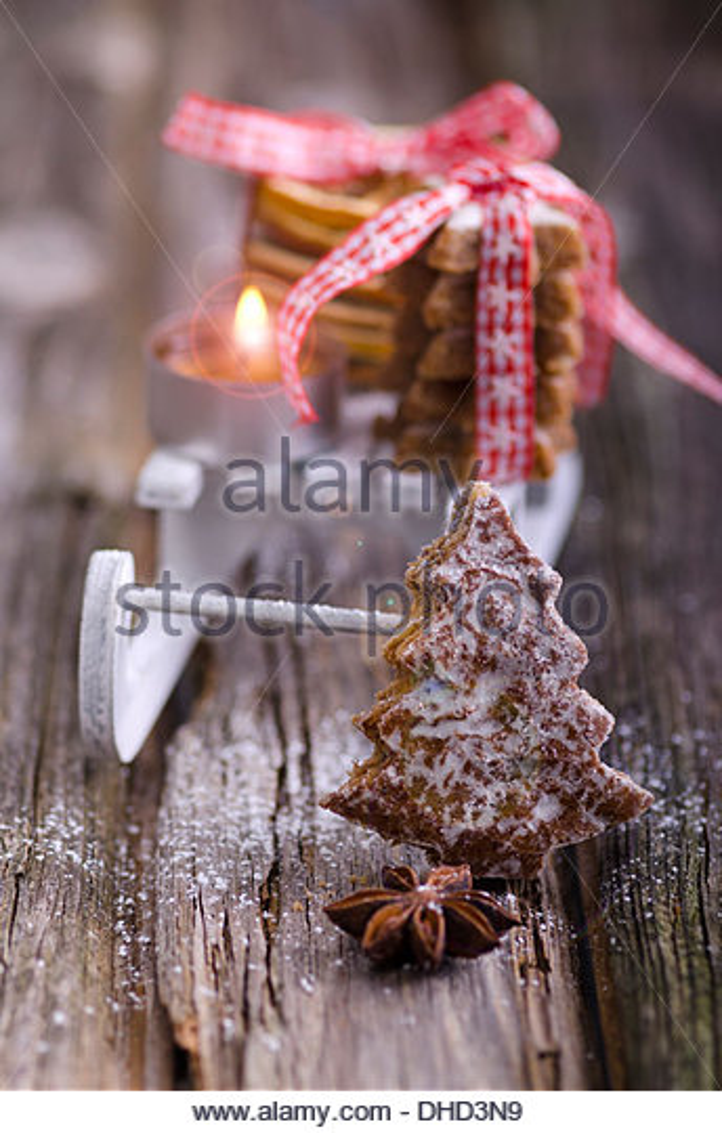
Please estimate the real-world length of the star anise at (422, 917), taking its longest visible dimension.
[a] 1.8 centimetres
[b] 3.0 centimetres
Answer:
[b]
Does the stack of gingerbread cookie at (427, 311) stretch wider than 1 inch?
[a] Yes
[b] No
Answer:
[a]
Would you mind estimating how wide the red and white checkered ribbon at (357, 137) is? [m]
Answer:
0.012 metres
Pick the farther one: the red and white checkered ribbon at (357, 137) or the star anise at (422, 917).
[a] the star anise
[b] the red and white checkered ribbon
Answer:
[b]
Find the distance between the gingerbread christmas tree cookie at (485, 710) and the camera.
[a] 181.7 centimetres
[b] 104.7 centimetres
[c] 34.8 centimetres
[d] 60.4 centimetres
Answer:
[c]
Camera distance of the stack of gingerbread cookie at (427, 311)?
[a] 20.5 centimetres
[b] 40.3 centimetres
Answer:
[b]
